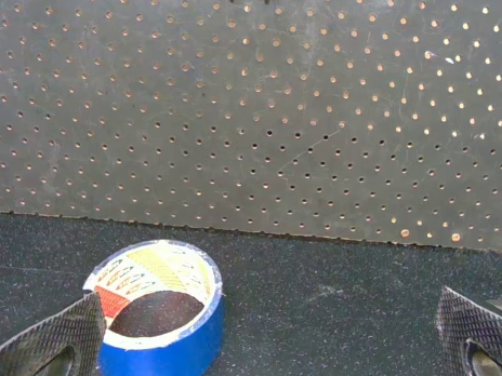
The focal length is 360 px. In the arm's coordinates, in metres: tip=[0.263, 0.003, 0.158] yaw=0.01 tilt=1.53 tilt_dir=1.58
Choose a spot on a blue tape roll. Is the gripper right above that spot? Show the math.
Blue tape roll: pixel (182, 356)
Going straight down, the gripper lands: below the picture
Gap right in the picture ~ -0.045 m
Gap up in the picture ~ 0.058 m
Picture right, in the arm's axes = (cos(yaw), sin(yaw)) = (cos(0.01), sin(0.01)) = (1.000, 0.010)
Picture up, in the arm's axes = (-sin(yaw), cos(yaw)) = (-0.010, 1.000)
Move = gap right * picture right + gap up * picture up = -0.045 * (1.000, 0.010) + 0.058 * (-0.010, 1.000) = (-0.046, 0.058) m
Goal = tip + move = (0.263, 0.003) + (-0.046, 0.058) = (0.217, 0.061) m
Distance to move = sqrt((-0.046)**2 + 0.058**2) = 0.074 m
Lined up (within 0.02 m)? 0.074 >= 0.02, so no
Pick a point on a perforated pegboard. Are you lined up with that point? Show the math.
Perforated pegboard: pixel (377, 113)
Going straight down, the gripper lands: below the picture
Gap right in the picture ~ 0.091 m
Gap up in the picture ~ 0.232 m
Picture right, in the arm's axes = (cos(yaw), sin(yaw)) = (cos(0.01), sin(0.01)) = (1.000, 0.010)
Picture up, in the arm's axes = (-sin(yaw), cos(yaw)) = (-0.010, 1.000)
Move = gap right * picture right + gap up * picture up = 0.091 * (1.000, 0.010) + 0.232 * (-0.010, 1.000) = (0.089, 0.233) m
Goal = tip + move = (0.263, 0.003) + (0.089, 0.233) = (0.352, 0.236) m
Distance to move = sqrt(0.089**2 + 0.233**2) = 0.249 m
Lined up (within 0.02 m)? 0.249 >= 0.02, so no
